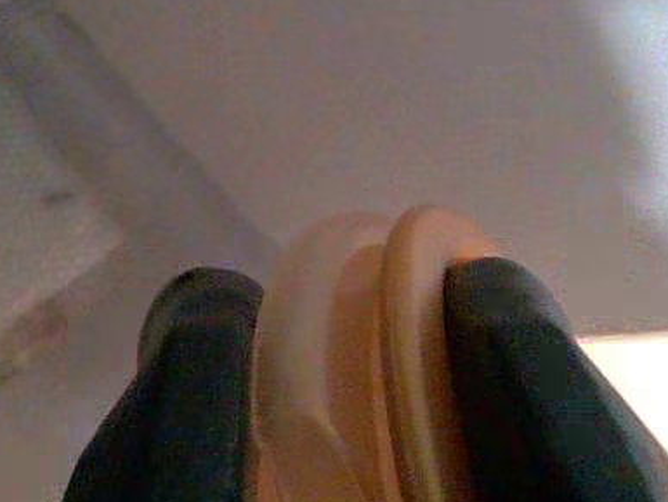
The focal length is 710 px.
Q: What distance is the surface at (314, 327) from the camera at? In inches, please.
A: Estimated at 3.1in.
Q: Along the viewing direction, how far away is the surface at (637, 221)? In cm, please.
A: That's 33.5cm.
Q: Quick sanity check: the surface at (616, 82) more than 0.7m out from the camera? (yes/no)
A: No.
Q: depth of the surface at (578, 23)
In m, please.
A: It's 0.280m away.
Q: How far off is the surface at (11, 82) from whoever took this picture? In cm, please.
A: About 62.2cm.
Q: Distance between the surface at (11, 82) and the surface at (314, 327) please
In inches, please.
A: My estimate is 25.0in.
